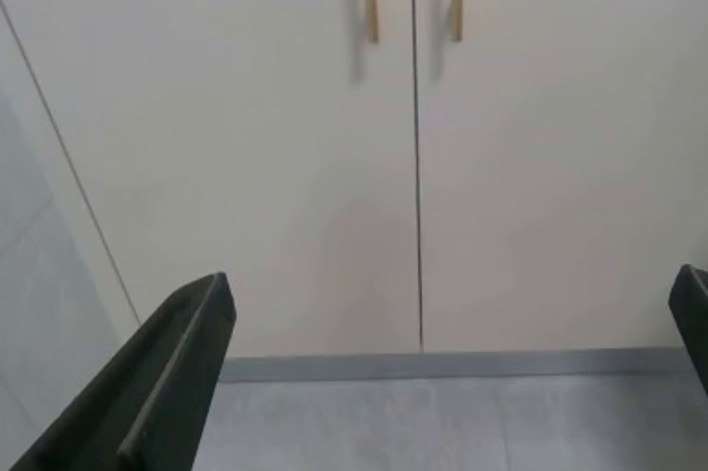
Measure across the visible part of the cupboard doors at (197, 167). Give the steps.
Physical span ≈ 39.3 cm
Edge pixels: (74, 167), (415, 167)
Span in the image = 415 - 74 = 341 px
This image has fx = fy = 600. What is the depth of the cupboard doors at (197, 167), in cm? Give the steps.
Depth = focal length · physical span / span in the image = 600 · 39.3 / 341 = 69.1 cm
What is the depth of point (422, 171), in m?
0.700
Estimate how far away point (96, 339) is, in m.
0.791
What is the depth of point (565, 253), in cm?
78.9
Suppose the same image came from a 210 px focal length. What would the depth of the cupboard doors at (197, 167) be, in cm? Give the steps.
Depth = focal length · physical span / span in the image = 210 · 39.3 / 341 = 24.2 cm
